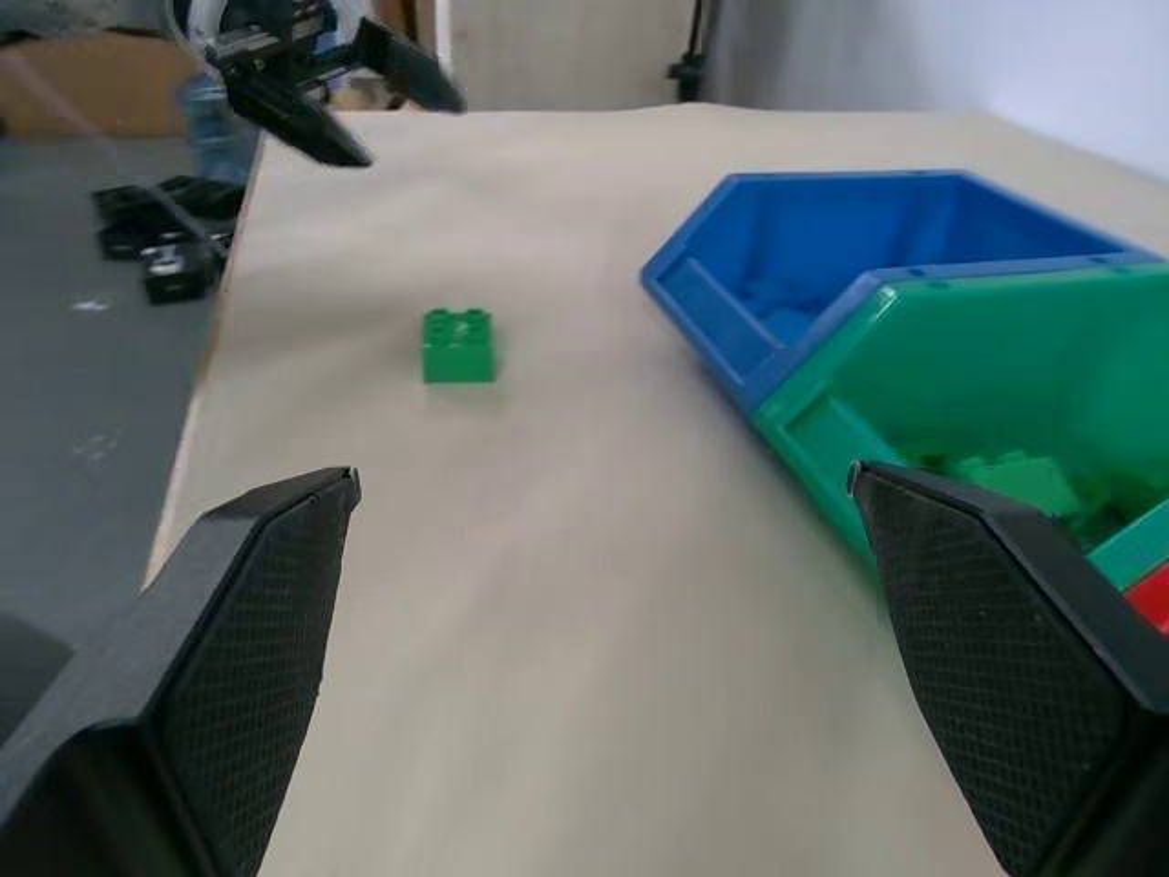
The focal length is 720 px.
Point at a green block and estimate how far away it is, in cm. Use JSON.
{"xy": [457, 348], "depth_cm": 30.1}
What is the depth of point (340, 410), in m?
0.29
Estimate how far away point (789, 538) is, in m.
0.24
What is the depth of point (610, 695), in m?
0.19
